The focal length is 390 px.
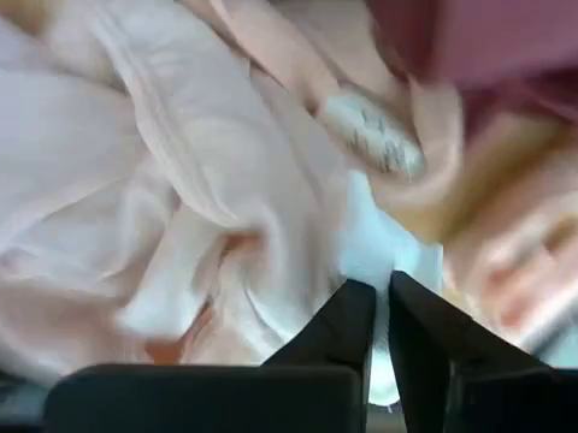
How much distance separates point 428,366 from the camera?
6.2 cm

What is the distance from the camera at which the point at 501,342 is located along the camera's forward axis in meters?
0.060

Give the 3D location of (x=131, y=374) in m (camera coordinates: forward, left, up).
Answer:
(0.037, 0.014, -0.014)

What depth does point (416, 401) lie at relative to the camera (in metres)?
0.069

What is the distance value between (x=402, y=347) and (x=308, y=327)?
0.022 metres

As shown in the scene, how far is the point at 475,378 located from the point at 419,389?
0.024 m

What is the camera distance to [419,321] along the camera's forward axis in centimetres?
6.9

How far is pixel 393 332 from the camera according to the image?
85mm

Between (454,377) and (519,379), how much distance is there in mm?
18

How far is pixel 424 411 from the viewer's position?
0.065 metres

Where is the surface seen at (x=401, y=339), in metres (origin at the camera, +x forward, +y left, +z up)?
(0.078, -0.023, -0.026)

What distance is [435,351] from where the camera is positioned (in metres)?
0.060

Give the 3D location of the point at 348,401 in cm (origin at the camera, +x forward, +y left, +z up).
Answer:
(3.4, -0.5, -1.7)

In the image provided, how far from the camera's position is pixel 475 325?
0.217 ft

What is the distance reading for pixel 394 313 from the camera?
8.3cm
